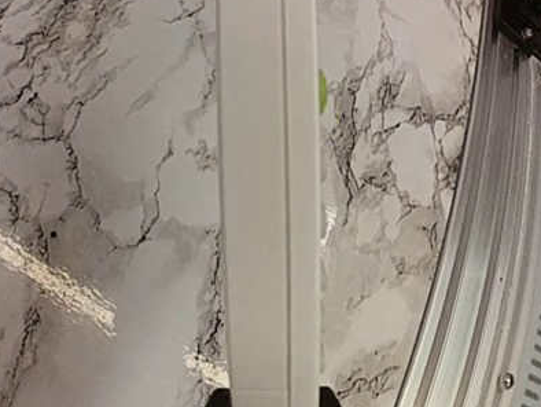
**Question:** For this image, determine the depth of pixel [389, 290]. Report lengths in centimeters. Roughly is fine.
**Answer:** 24 cm

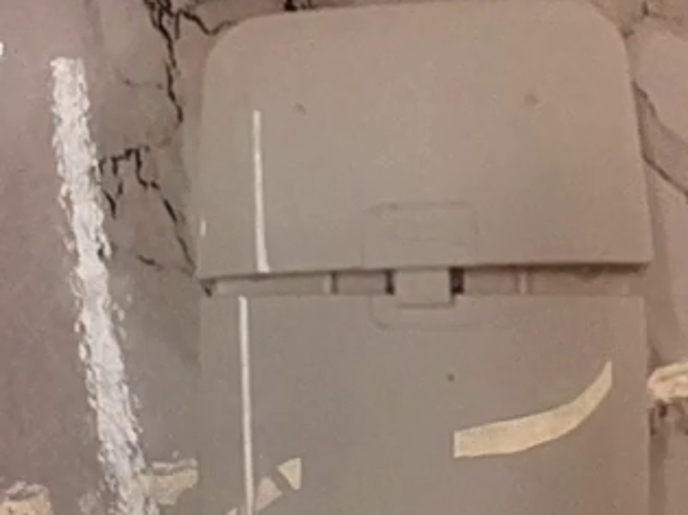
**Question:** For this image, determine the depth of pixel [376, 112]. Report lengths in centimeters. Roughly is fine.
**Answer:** 9 cm

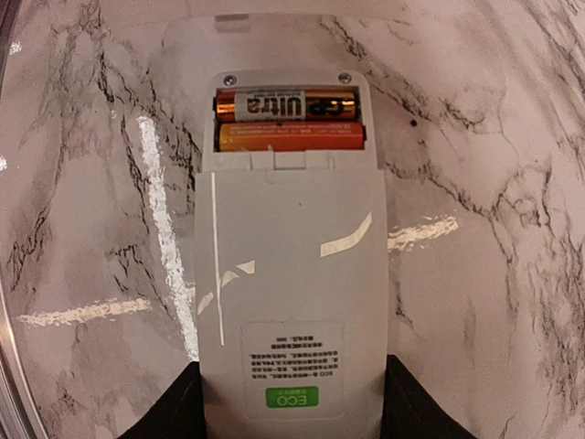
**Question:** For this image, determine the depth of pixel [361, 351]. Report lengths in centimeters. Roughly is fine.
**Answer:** 8 cm

